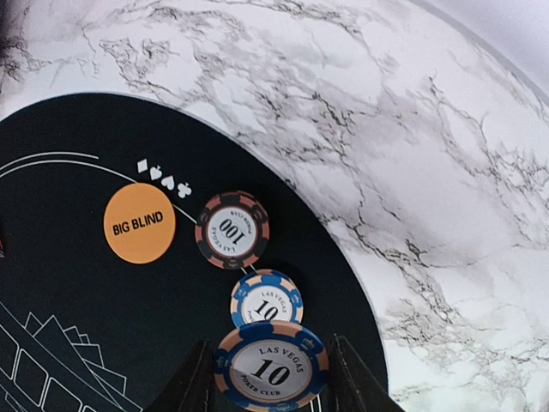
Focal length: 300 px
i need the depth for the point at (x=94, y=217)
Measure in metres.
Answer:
0.170
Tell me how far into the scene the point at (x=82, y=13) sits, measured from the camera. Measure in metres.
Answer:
0.191
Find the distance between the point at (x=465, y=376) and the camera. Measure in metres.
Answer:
0.160
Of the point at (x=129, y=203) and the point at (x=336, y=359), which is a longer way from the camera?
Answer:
point at (x=129, y=203)
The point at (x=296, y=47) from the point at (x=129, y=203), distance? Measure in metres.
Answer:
0.151
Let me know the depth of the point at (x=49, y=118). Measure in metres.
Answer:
0.178
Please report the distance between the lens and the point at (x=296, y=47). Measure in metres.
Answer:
0.185
